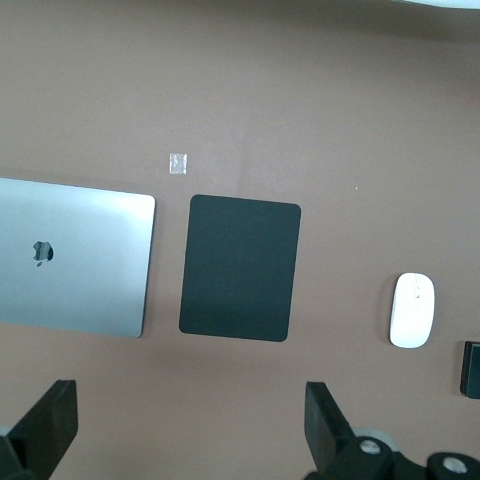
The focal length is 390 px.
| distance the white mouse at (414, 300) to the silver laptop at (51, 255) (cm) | 53.4 |
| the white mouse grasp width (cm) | 6.2 |
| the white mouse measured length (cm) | 11.1 |
